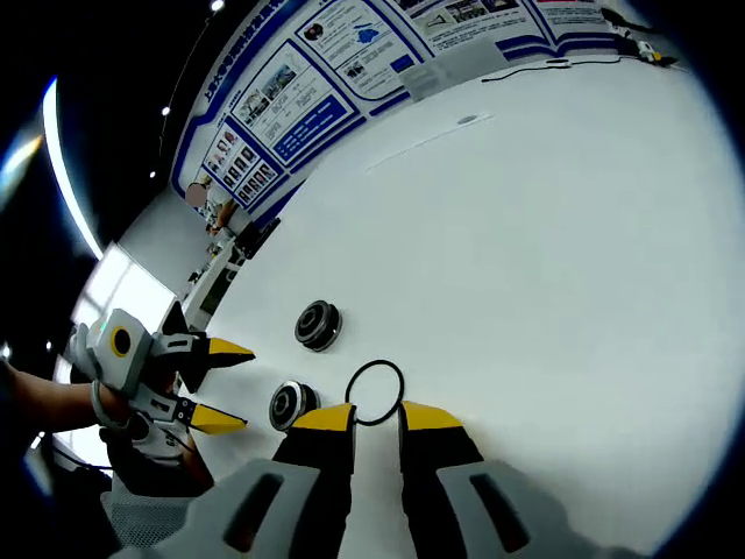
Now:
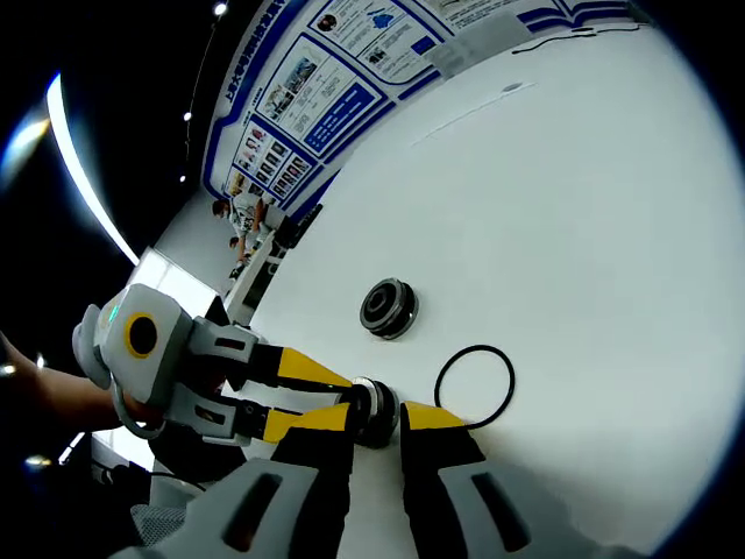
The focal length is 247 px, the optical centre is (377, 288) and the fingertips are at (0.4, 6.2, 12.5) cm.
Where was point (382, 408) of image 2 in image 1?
[304, 406]
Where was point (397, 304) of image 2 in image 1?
[323, 322]
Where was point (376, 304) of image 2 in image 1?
[307, 321]
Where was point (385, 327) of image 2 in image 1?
[313, 341]
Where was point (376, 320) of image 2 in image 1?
[306, 335]
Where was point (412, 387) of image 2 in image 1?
[330, 391]
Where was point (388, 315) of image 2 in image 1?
[315, 330]
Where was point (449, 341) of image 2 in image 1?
[362, 354]
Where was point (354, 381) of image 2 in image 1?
[285, 383]
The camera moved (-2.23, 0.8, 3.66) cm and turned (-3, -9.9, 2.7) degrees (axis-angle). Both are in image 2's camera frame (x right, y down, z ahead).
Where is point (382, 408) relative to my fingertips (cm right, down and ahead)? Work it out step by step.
Same point in image 1: (304, 406)
Lens distortion: too large to triangulate
Estimated depth ~ 12.4 cm
Right of the camera ~ 0.3 cm
Down from the camera ~ 6.6 cm
Offset = (right, down, depth) - fingertips = (0.3, 6.6, 12.4) - (0.4, 6.2, 12.5) = (-0.1, 0.4, -0.1) cm
Between the fingers? yes
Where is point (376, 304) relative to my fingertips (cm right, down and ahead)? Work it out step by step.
Same point in image 1: (307, 321)
Lens distortion: too large to triangulate
Estimated depth ~ 17.8 cm
Right of the camera = (x - centre x) * depth / focal length = (376 - 377) * 17.8 / 247 = -0.1 cm
Down from the camera = (y - centre y) * depth / focal length = (304 - 288) * 17.8 / 247 = 1.2 cm
Offset = (right, down, depth) - fingertips = (-0.1, 1.2, 17.8) - (0.4, 6.2, 12.5) = (-0.5, -5.0, 5.3) cm
Between the fingers? no
